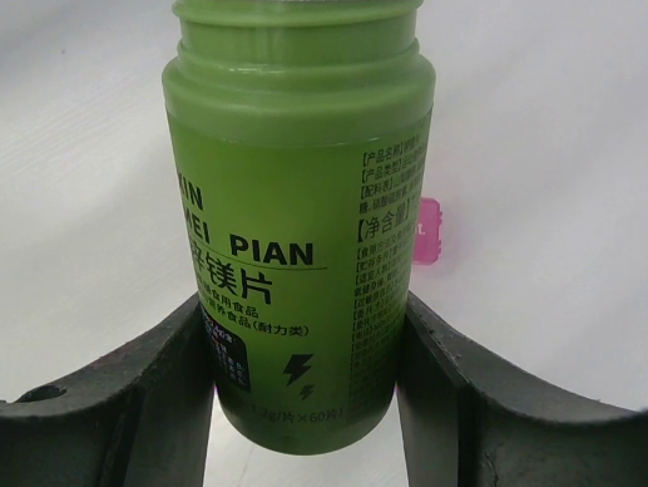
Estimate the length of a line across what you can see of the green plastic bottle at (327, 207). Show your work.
True size ≈ 4.3 cm
Edges: (183, 207), (416, 207)
Size in pixels = 416 − 183 = 233 px
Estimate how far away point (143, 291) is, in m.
0.314
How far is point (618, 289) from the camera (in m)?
0.296
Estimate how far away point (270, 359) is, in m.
0.100
